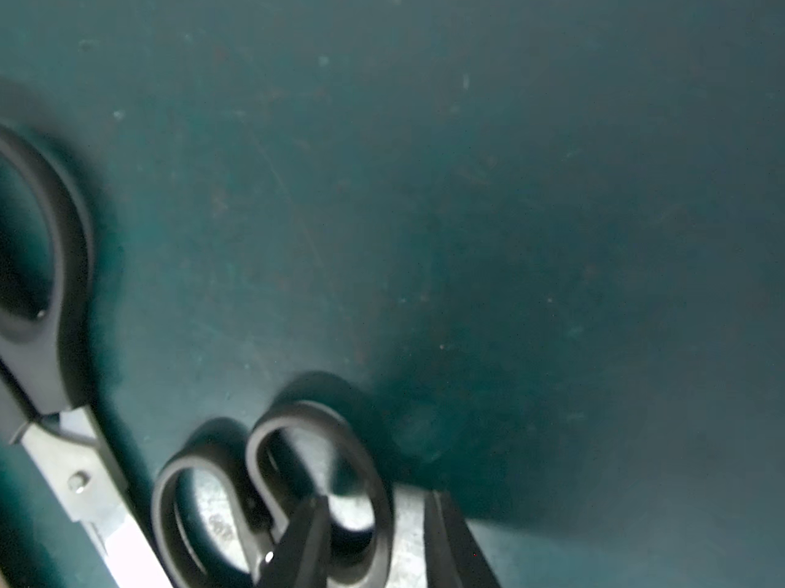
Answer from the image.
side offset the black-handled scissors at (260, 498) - Left by 2.5 cm.
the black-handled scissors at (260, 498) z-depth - 10.4 cm.
